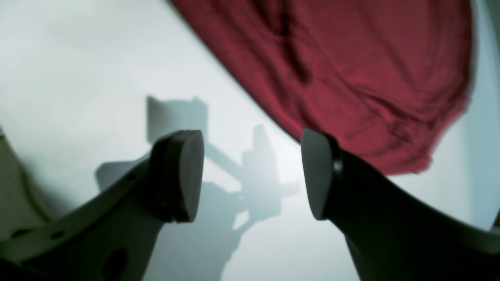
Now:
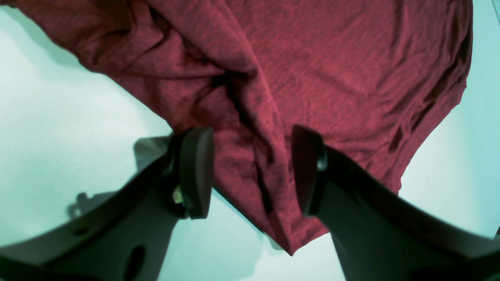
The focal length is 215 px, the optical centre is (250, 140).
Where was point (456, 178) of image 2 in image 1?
[462, 153]
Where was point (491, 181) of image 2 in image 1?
[482, 168]
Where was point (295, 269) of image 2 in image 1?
hidden
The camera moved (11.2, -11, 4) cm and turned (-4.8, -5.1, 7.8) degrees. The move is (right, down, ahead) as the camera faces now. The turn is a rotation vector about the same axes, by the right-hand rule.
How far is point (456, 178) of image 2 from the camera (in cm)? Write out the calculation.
Same point in image 1: (462, 153)
Lens distortion: small
Without the rotation = (462, 153) rotated by (4.8, 5.1, -7.8) degrees = (503, 102)
Shift in y = 102 - 178 = -76 px
Pixels from centre = 102 - 140 = -38 px
Depth = (focal length * move down - pixels from centre * move ahead) / shift = (215 * (-11) - (-38) * 4) / (-76) = (-2365 - (-152)) / (-76) = -2213 / (-76) = 29.1 cm
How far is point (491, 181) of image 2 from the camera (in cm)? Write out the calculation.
Same point in image 1: (482, 168)
Lens distortion: too large to triangulate
Depth: about 34.2 cm
